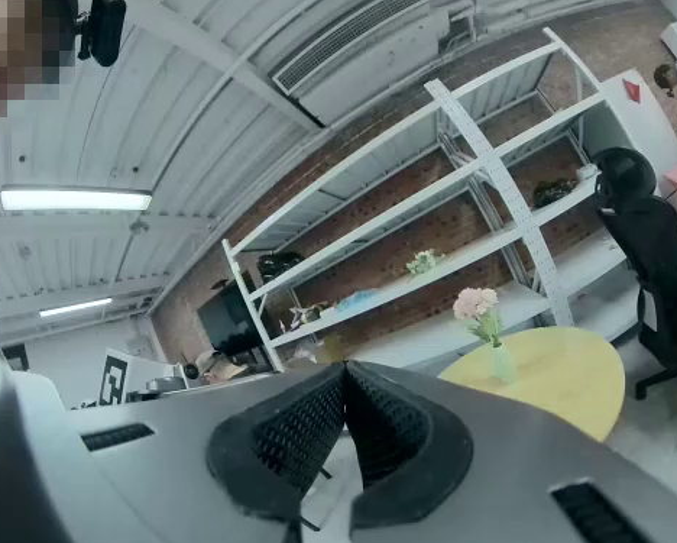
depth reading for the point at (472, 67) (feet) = 4
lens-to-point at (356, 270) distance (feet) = 7
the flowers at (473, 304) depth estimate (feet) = 2
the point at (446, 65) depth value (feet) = 5
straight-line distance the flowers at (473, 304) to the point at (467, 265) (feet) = 4
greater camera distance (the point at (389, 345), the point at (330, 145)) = point at (330, 145)
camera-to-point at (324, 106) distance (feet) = 5
